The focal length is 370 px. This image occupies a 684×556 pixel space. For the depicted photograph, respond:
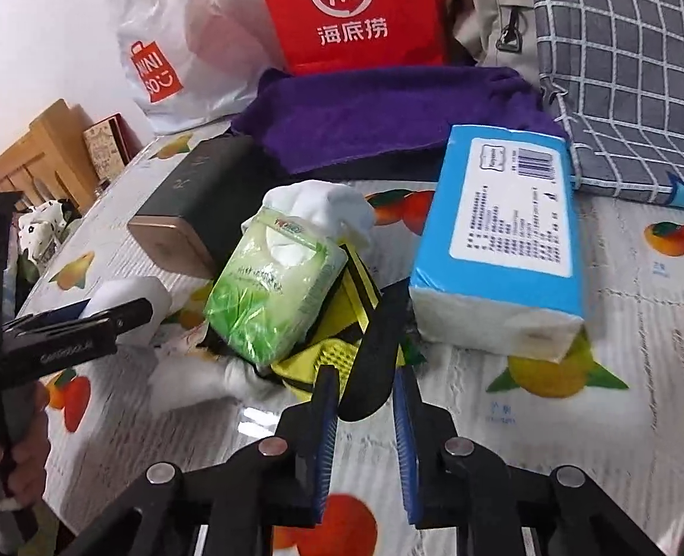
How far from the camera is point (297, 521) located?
6.5 centimetres

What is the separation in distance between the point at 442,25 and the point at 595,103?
8.51 inches

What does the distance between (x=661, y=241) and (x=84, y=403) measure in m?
0.496

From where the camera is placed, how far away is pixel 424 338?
211 millimetres

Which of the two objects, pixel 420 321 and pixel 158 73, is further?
pixel 158 73

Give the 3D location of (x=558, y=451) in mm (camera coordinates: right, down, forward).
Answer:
(112, 92, 151)

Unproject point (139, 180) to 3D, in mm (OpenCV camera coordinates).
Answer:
(-299, -143, 463)

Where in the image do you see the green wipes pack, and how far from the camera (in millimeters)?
[270, 290], 188 millimeters

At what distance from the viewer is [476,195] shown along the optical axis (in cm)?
20.0

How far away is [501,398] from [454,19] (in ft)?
1.564

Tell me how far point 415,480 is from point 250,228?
0.169m

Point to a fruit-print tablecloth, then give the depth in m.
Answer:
[656, 355], 0.162 m

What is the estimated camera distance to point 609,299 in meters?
0.195

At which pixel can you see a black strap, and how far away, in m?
(380, 355), 0.133 m

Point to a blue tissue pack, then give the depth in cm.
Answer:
[502,242], 17.5 cm

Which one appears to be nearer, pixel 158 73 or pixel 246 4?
pixel 158 73

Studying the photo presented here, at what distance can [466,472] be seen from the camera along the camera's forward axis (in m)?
0.066

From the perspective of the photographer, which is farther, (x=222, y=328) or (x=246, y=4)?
(x=246, y=4)

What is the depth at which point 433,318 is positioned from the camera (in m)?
0.189

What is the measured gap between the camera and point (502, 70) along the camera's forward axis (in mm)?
361

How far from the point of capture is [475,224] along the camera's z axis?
0.611 feet
